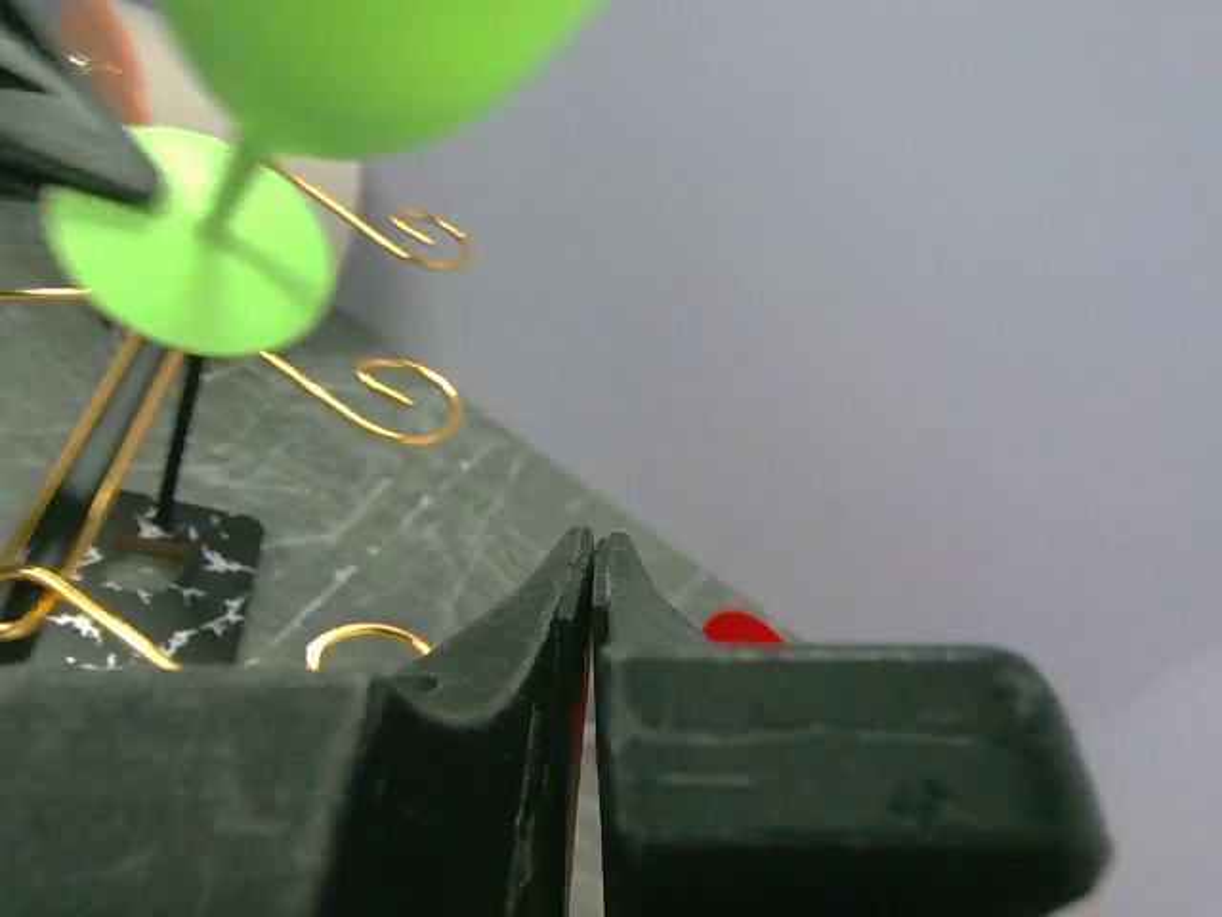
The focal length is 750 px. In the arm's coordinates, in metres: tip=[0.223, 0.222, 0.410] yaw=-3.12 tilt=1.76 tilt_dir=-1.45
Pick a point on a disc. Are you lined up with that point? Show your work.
Disc: at (239, 291)
Going straight down, the gripper lands: below the picture
Gap right in the picture ~ -0.101 m
Gap up in the picture ~ 0.092 m
Picture right, in the arm's axes = (cos(yaw), sin(yaw)) = (cos(-3.12), sin(-3.12)) = (-1.000, -0.022)
Picture up, in the arm's axes = (-sin(yaw), cos(yaw)) = (0.022, -1.000)
Move = gap right * picture right + gap up * picture up = -0.101 * (-1.000, -0.022) + 0.092 * (0.022, -1.000) = (0.103, -0.090) m
New position = tip + move = (0.223, 0.222) + (0.103, -0.090) = (0.326, 0.132) m
Distance to move = sqrt(0.103**2 + (-0.090)**2) = 0.137 m
Lined up (within 0.02 m)? 0.137 >= 0.02, so no
